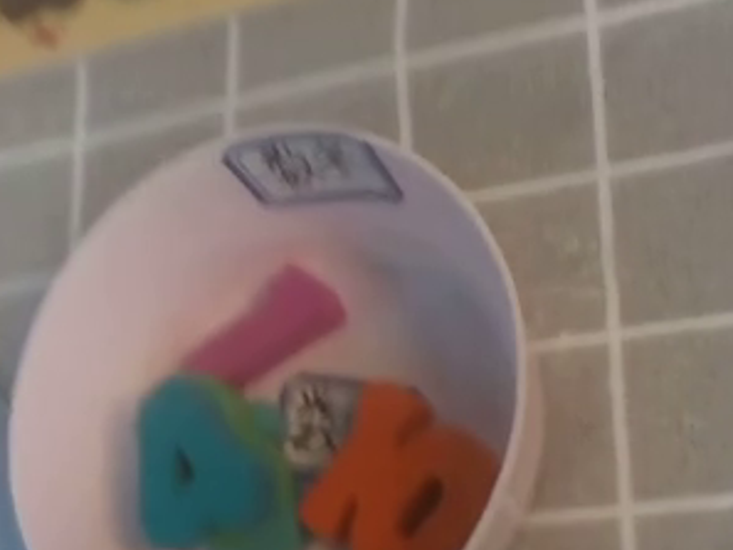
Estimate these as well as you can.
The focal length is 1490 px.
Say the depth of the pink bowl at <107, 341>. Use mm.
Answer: Around 353 mm.
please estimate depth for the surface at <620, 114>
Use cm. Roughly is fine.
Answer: Around 35 cm.
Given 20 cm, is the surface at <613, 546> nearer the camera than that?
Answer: No.
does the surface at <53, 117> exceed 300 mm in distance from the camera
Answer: Yes.
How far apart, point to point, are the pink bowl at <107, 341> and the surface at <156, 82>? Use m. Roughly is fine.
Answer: Around 0.09 m.
